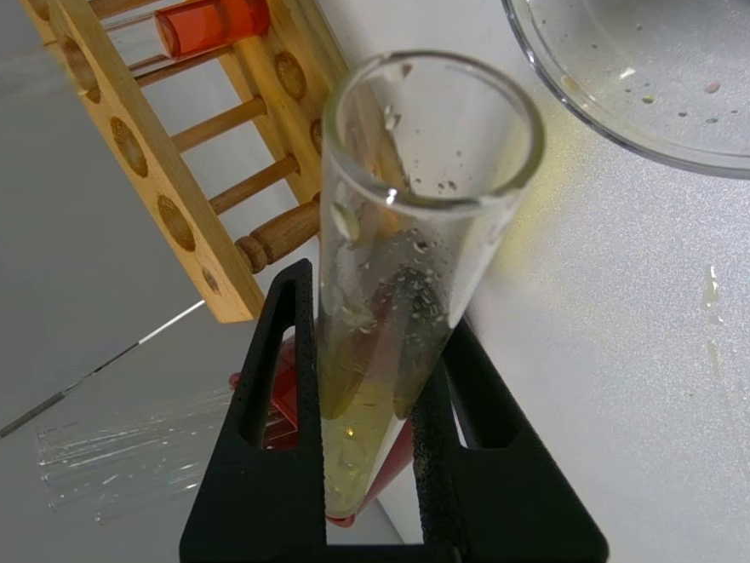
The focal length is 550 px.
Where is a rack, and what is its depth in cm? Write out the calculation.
Position in the image: (283, 66)
Edge pixels: (120, 167), (331, 37)
Apparent size = √((331 - 120)² + (167 - 37)²) = 248 px
True size ≈ 9.3 cm
Depth = focal length · true size / apparent size = 550 · 9.3 / 248 = 20.6 cm
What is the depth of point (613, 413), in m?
0.207
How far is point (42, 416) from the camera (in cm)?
36.3
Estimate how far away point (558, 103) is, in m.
0.157
